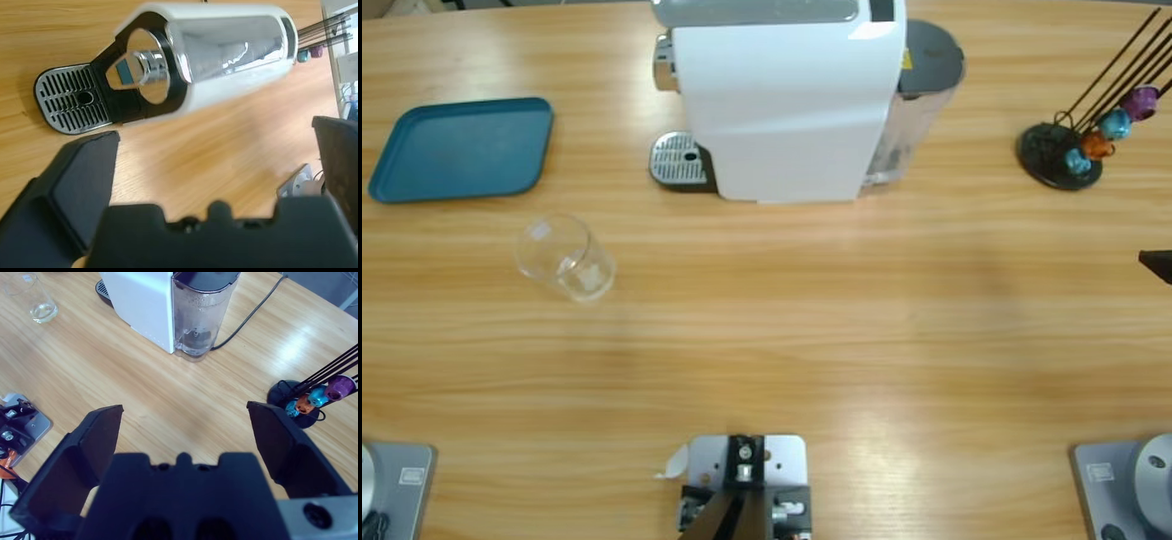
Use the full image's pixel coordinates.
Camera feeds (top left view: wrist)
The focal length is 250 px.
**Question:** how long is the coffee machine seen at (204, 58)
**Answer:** It comes to about 0.322 meters.

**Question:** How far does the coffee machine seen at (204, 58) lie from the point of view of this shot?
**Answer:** Somewhere near 0.220 meters.

